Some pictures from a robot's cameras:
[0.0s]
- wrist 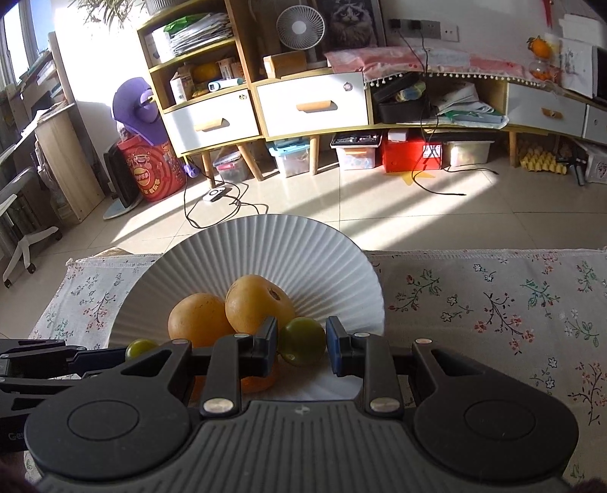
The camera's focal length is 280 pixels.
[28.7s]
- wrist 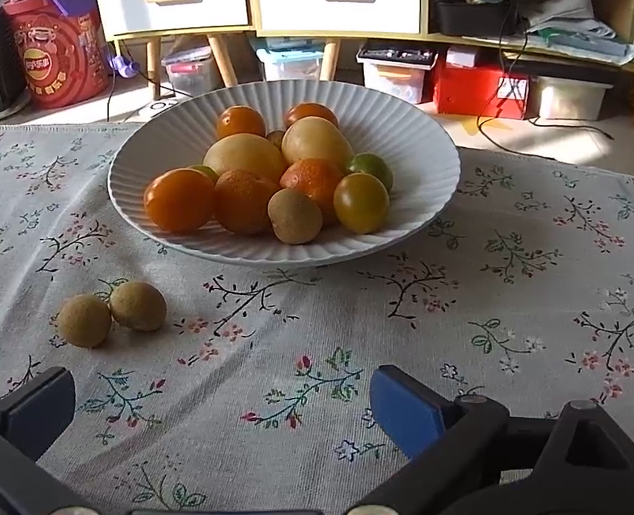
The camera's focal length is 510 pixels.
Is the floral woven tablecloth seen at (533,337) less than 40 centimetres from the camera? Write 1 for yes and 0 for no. 1
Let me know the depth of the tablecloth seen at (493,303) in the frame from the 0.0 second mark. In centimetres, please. 19 centimetres
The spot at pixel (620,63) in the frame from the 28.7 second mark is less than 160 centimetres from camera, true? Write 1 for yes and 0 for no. 1
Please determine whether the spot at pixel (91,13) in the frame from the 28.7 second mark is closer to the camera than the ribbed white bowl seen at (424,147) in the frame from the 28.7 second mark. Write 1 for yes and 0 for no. 0
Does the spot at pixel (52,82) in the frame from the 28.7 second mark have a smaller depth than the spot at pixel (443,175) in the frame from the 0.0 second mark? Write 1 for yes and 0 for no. 0
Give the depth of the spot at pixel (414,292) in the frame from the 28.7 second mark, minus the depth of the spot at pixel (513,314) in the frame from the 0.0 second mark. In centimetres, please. 8 centimetres
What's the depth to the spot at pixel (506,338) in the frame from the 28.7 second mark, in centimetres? 23 centimetres
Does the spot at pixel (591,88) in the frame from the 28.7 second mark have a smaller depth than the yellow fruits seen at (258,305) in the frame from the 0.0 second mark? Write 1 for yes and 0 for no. 0
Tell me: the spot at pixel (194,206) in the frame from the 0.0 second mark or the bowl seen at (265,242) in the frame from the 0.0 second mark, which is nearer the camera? the bowl seen at (265,242) in the frame from the 0.0 second mark
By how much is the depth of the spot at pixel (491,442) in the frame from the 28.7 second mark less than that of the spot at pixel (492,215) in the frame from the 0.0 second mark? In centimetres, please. 64 centimetres
